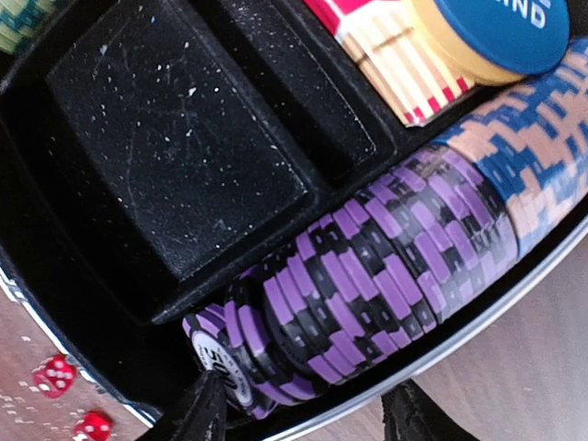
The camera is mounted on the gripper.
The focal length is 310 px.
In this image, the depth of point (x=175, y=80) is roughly 3.3 inches.
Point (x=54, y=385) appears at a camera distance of 4.1 inches.
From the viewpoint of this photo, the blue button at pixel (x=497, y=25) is 2.2 inches away.
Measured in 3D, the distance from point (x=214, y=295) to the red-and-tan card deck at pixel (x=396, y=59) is 3.1 inches.
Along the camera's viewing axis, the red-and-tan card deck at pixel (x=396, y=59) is 2.6 inches out.
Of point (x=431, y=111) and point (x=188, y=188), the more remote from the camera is point (x=188, y=188).
